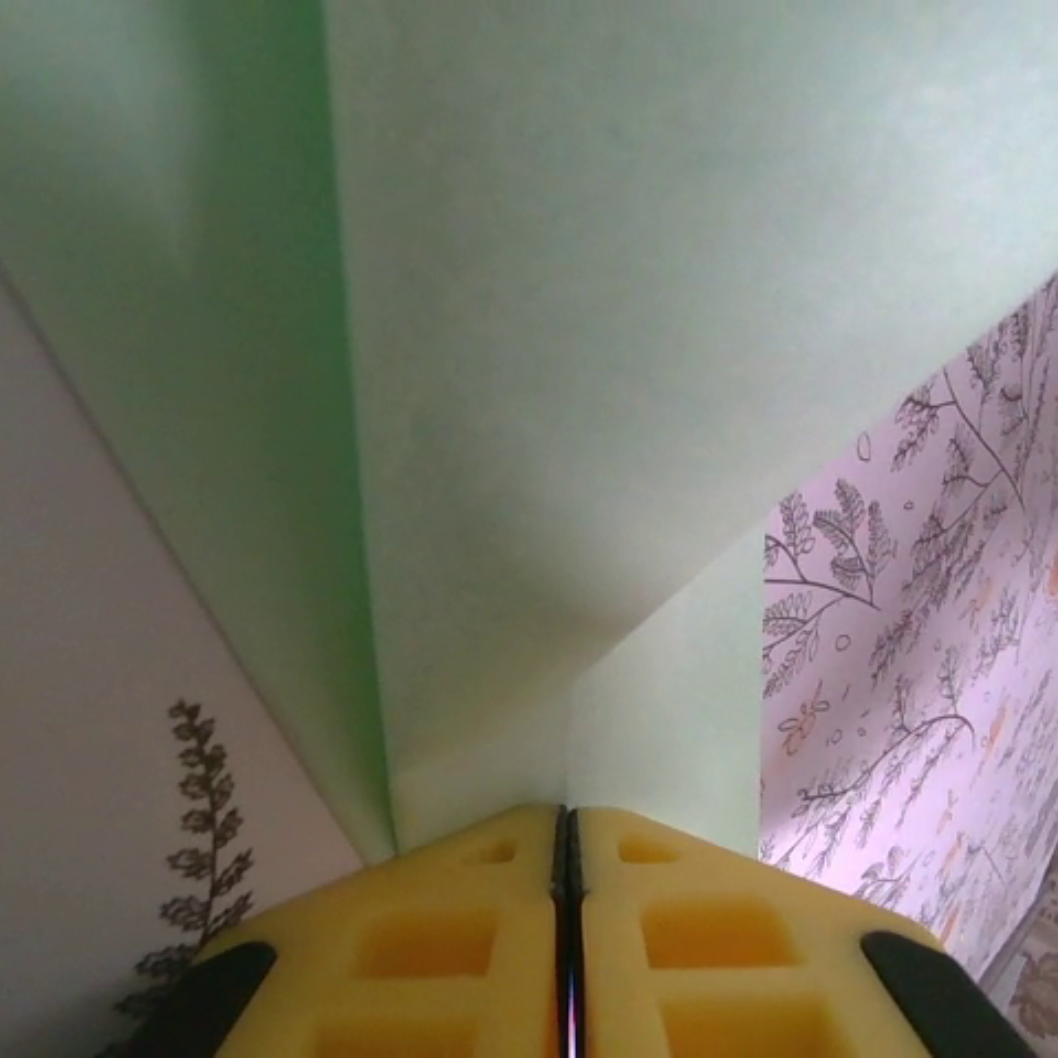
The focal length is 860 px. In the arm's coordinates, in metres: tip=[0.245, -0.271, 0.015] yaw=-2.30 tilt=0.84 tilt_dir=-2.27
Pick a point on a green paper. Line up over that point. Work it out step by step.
Green paper: at (133, 153)
Spot straight below the gripper: (546, 831)
Offset right in the image ~ -0.031 m
Offset up in the image ~ 0.070 m
Image right, in the arm's axes = (cos(yaw), sin(yaw)) = (cos(-2.30), sin(-2.30)) = (-0.666, -0.746)
Image up, in the arm's axes = (-sin(yaw), cos(yaw)) = (0.746, -0.666)
Move = offset right * image right + offset up * image up = -0.031 * (-0.666, -0.746) + 0.070 * (0.746, -0.666) = (0.073, -0.023) m
New position = tip + move = (0.245, -0.271) + (0.073, -0.023) = (0.318, -0.294) m
Distance to move = sqrt(0.073**2 + (-0.023)**2) = 0.077 m
Lined up before the move (within 0.02 m)? 0.077 >= 0.02, so no
